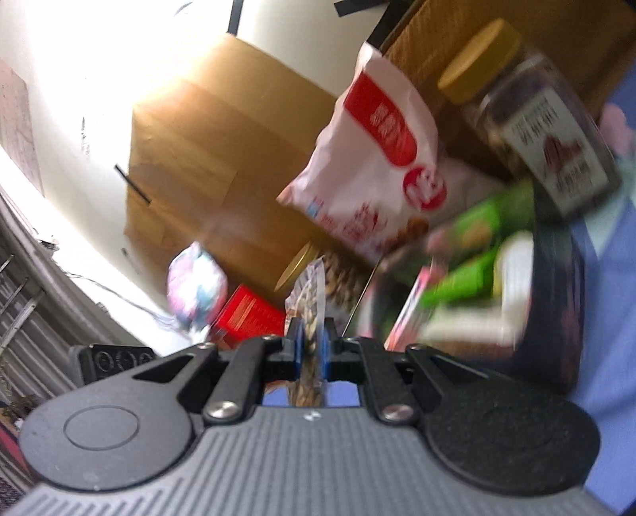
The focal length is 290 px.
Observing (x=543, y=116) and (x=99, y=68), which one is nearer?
(x=543, y=116)

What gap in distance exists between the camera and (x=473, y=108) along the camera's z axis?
0.181m

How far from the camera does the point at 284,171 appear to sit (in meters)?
0.400

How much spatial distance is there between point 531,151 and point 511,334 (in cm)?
14.7

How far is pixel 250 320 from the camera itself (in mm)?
545

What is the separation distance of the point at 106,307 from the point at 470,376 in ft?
3.532

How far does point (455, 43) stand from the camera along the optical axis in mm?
201

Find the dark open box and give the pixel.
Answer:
(557, 298)

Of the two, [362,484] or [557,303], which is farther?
[557,303]

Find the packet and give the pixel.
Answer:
(312, 290)

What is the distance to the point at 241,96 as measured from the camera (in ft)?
1.115

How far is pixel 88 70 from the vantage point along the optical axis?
0.376 metres

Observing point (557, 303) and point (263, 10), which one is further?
point (263, 10)

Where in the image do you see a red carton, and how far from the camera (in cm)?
[251,318], 54.9 cm

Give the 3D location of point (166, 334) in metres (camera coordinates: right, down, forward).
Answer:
(-0.492, 0.274, 0.910)

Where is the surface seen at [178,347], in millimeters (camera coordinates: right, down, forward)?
(-448, 321, 912)

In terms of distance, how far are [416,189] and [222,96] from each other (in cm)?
28.0

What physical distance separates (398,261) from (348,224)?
70 millimetres

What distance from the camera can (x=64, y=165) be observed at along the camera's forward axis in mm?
622

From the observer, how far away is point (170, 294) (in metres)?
0.540
